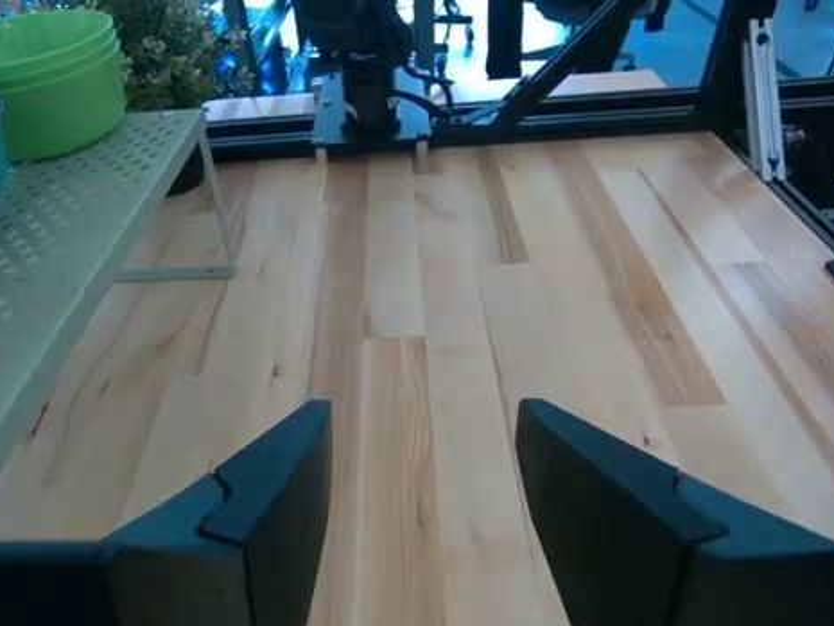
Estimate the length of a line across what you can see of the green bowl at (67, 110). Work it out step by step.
Real size ≈ 4.0 cm
Opposite edges: (55, 80), (79, 148)
Size in the image = √((79 − 55)² + (148 − 80)²) = 72 px
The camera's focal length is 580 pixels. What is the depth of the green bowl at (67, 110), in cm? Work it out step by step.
Distance from the camera = focal length × real size ÷ size in the image = 580 × 4.0 ÷ 72 = 32.2 cm
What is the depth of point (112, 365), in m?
0.408
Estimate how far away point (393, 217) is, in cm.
52.5
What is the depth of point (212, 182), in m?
0.440
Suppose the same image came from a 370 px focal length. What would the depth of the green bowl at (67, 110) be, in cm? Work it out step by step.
Distance from the camera = focal length × real size ÷ size in the image = 370 × 4.0 ÷ 72 = 20.6 cm
